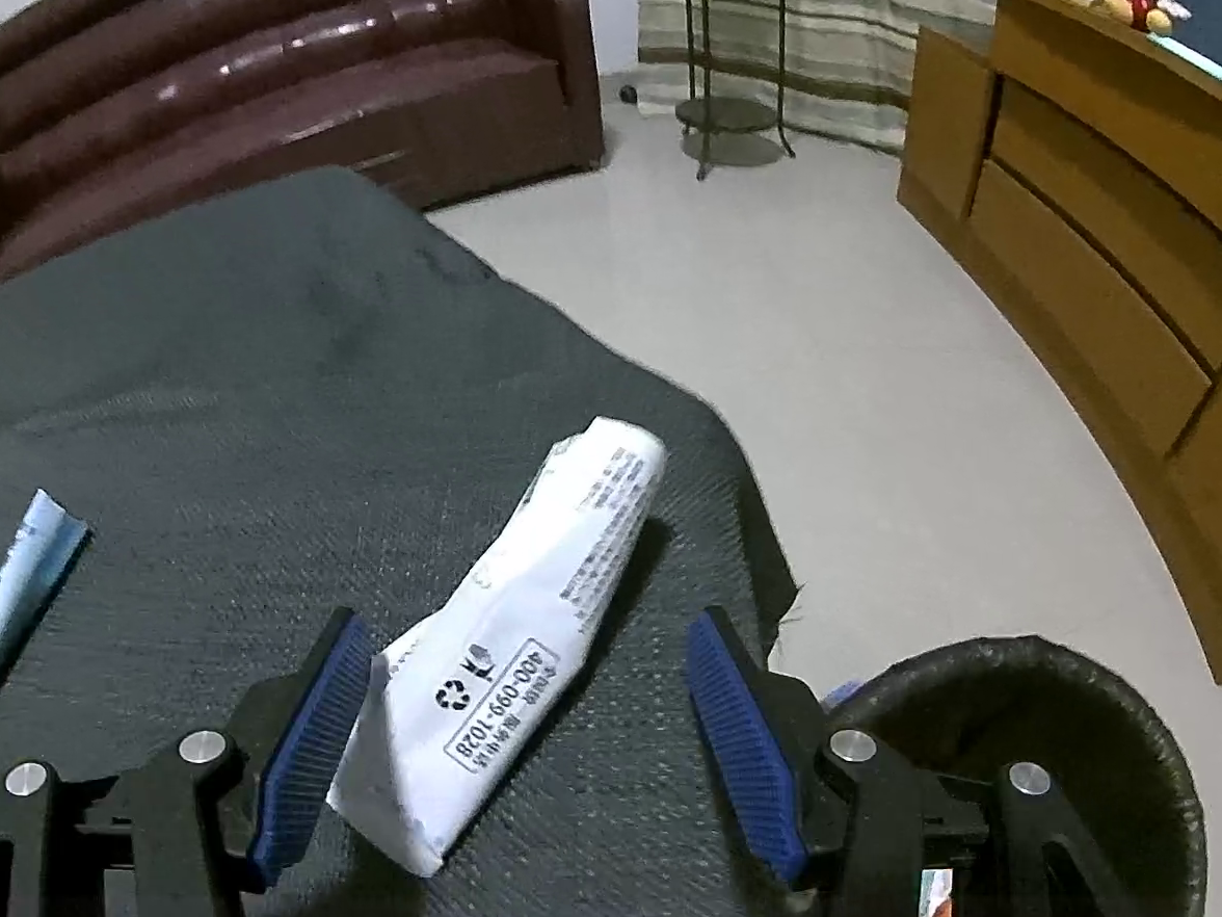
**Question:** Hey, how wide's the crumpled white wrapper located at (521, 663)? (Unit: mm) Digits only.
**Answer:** 28

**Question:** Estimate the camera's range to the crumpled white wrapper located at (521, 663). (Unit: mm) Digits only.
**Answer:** 114

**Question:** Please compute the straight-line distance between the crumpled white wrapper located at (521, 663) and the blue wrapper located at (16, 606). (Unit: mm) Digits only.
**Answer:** 163

